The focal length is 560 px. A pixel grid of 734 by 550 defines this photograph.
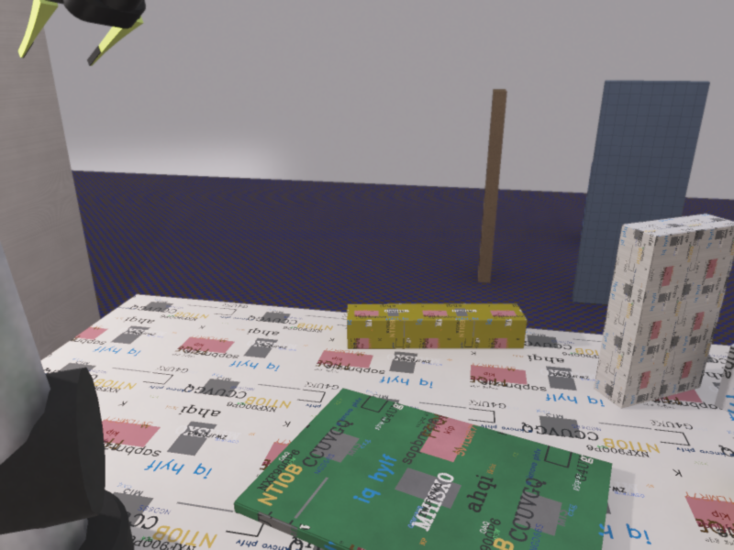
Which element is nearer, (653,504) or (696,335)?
(653,504)

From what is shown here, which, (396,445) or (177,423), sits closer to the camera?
(396,445)

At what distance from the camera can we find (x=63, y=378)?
315 millimetres

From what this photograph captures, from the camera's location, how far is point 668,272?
49.0 centimetres

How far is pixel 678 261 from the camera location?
19.27 inches

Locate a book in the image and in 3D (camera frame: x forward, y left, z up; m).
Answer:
[426,485], at (0.425, -0.045, -0.160)

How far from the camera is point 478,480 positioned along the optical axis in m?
0.430

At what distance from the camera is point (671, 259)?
0.485 metres

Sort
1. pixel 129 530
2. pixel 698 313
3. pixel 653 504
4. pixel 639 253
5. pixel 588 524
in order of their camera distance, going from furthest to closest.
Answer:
pixel 698 313
pixel 639 253
pixel 653 504
pixel 588 524
pixel 129 530

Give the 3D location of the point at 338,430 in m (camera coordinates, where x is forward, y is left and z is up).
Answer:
(0.487, 0.025, -0.135)

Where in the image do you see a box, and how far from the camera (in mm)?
(435,326), 629 mm

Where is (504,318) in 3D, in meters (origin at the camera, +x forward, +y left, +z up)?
(0.629, -0.154, -0.049)

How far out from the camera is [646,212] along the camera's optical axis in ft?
8.013

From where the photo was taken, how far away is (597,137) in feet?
7.790

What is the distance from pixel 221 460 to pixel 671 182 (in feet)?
8.019

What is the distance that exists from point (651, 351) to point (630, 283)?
0.234 feet

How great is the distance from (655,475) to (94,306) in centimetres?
224.4

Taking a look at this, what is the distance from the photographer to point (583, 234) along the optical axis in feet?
8.295

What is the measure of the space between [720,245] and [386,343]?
13.41 inches
